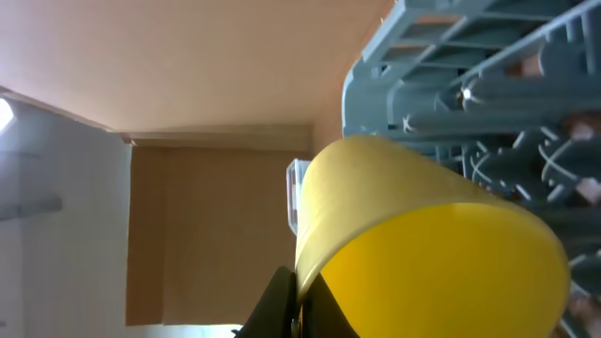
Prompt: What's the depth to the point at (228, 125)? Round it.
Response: Depth: 118 cm.

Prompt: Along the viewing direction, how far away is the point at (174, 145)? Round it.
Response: Its depth is about 120 cm.

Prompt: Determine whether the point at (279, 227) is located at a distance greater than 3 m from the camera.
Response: no

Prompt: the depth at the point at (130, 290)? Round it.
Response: 114 cm or so.

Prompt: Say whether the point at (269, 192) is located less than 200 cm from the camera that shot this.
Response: yes

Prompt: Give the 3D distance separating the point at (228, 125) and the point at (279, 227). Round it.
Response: Looks like 45 cm.

